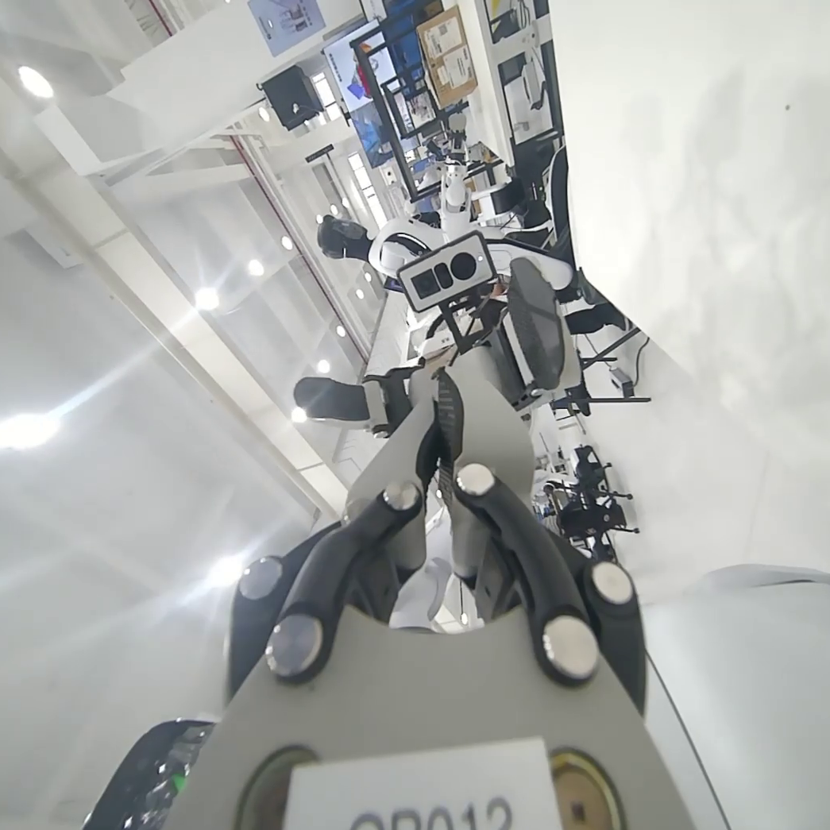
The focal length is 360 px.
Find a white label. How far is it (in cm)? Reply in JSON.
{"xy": [494, 790], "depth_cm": 4.5}
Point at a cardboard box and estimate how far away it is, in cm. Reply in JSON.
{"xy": [442, 36], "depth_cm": 124.9}
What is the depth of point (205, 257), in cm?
489.3
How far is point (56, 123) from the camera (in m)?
3.40
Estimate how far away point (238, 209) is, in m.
5.44
